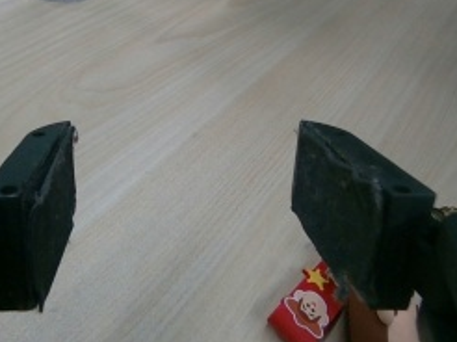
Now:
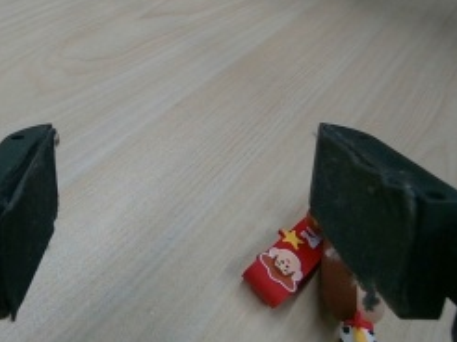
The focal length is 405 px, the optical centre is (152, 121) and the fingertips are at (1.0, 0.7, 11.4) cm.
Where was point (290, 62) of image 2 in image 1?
[308, 82]
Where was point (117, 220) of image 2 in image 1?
[140, 262]
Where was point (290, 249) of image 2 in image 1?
[315, 291]
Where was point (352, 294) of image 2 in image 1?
[381, 340]
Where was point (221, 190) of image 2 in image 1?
[243, 226]
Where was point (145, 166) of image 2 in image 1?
[165, 202]
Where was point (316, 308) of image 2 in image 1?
out of view
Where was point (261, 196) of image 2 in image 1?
[282, 231]
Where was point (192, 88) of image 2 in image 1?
[209, 116]
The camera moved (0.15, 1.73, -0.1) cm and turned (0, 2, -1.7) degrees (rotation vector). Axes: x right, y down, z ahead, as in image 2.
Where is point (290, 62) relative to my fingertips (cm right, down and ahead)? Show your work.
Match in image 1: (308, 82)
Lens distortion: small
Without the rotation = (308, 82) rotated by (0, -2, 1.7) degrees = (293, 87)
Shift in y = 87 - 62 = 25 px
Pixels from centre = 87 - 121 = -34 px
Depth = (focal length * move down - pixels from centre * move ahead) / shift = (405 * 1.73 - (-34) * (-0.1)) / 25 = (700.65 - 3.4) / 25 = 697.25 / 25 = 27.9 cm
Right of the camera = (x - centre x) * depth / focal length = (290 - 152) * 27.9 / 405 = 9.5 cm
Down from the camera = (y - centre y) * depth / focal length = (62 - 121) * 27.9 / 405 = -4.1 cm
From the fingertips = (right, down, depth) - fingertips = (9.5, -4.1, 27.9) - (1.0, 0.7, 11.4) = (8.5, -4.8, 16.5) cm
Would the fingertips close on that exact spot? no
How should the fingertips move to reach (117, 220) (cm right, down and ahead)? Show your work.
Match in image 1: (140, 262)
Lens distortion: small
Without the rotation = (140, 262) rotated by (0, -2, 1.7) degrees = (122, 262)
Shift in y = 262 - 220 = 42 px
Pixels from centre = 262 - 121 = 141 px
Depth = (focal length * move down - pixels from centre * move ahead) / shift = (405 * 1.73 - 141 * (-0.1)) / 42 = (700.65 - (-14.1)) / 42 = 714.75 / 42 = 17.0 cm
Right of the camera = (x - centre x) * depth / focal length = (117 - 152) * 17.0 / 405 = -1.5 cm
Down from the camera = (y - centre y) * depth / focal length = (220 - 121) * 17.0 / 405 = 4.2 cm
From the fingertips = (right, down, depth) - fingertips = (-1.5, 4.2, 17.0) - (1.0, 0.7, 11.4) = (-2.5, 3.5, 5.6) cm
Would the fingertips close on that exact spot? no
